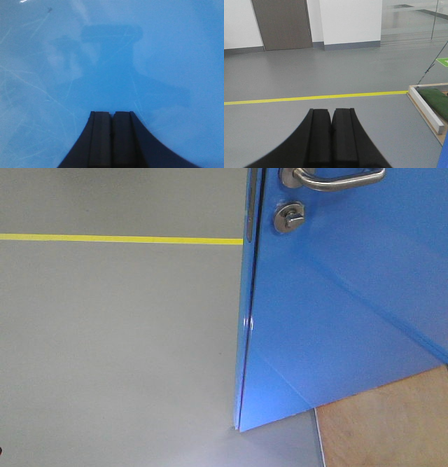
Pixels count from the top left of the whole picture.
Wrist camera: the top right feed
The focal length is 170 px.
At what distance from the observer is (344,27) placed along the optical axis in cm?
277.9

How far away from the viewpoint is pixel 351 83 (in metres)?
1.919

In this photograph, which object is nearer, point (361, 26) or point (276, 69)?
point (276, 69)

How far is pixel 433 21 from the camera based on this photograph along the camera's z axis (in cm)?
283.6

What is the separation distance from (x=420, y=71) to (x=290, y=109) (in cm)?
150.6

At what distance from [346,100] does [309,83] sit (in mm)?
573

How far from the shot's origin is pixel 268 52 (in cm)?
316.6

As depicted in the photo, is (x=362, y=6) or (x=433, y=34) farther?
(x=433, y=34)

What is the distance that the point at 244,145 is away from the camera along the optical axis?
1255 millimetres

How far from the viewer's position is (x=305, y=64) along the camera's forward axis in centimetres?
250.8

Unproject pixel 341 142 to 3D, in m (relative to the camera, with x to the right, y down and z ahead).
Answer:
(0.005, 0.037, 0.097)

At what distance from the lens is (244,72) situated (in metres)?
2.440

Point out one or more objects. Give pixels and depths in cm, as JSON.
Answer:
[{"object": "grey wall door", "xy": [281, 25], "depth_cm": 303.5}]

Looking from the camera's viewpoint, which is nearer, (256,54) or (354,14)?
(354,14)

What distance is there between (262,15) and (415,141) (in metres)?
2.895

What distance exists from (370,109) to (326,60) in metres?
1.281

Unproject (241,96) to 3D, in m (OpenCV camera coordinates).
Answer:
(-0.967, 0.224, 1.868)

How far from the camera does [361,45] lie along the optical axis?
291.3 centimetres
